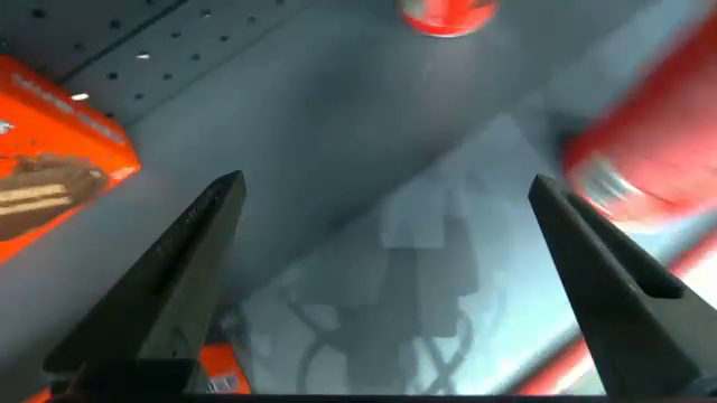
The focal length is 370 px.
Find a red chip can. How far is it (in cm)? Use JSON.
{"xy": [446, 18], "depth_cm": 24.5}
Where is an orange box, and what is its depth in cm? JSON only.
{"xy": [68, 157], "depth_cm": 22.2}
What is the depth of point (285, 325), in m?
0.218
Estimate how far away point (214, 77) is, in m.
0.282
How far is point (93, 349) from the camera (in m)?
0.067
